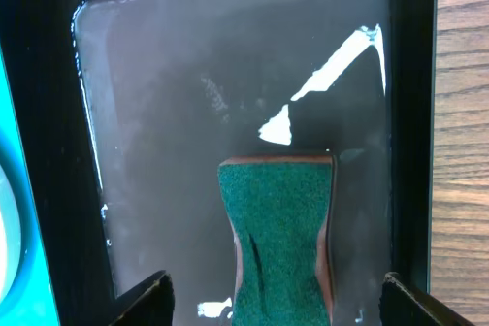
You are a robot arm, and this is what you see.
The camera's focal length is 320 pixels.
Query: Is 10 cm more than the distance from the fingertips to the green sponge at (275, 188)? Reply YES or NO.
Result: YES
